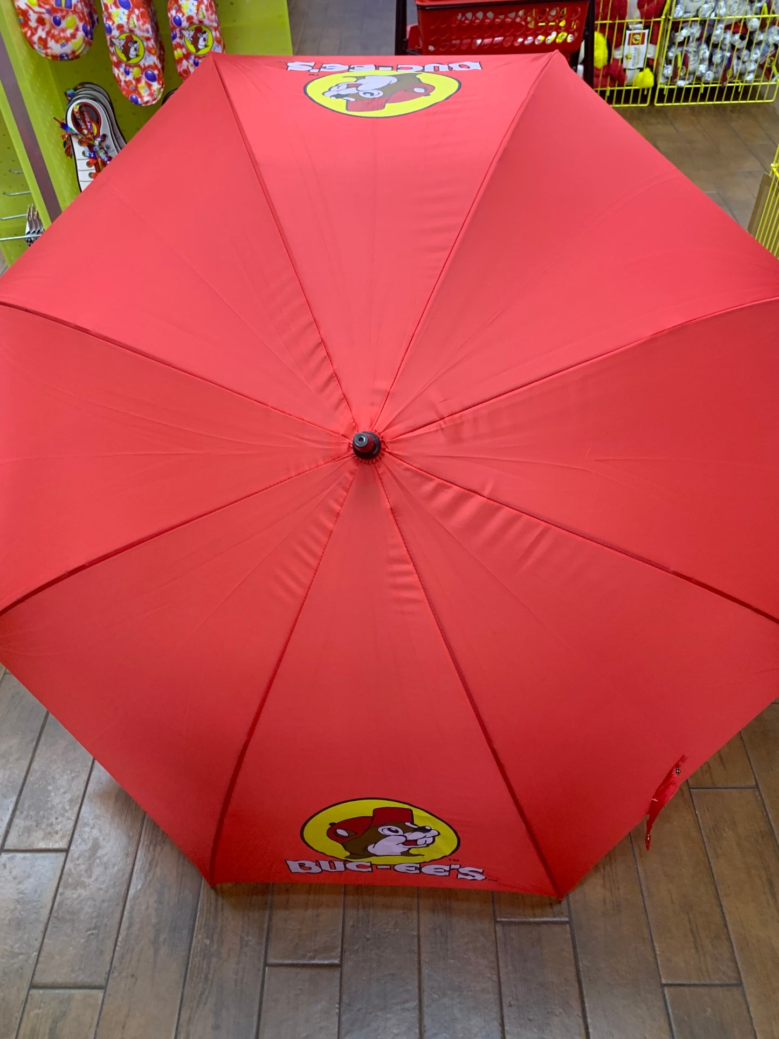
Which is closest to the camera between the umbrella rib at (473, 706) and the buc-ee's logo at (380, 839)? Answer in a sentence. The umbrella rib is nearer the lens.
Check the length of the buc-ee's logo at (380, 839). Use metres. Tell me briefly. 0.27 meters.
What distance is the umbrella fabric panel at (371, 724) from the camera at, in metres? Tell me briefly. Around 1.55 meters.
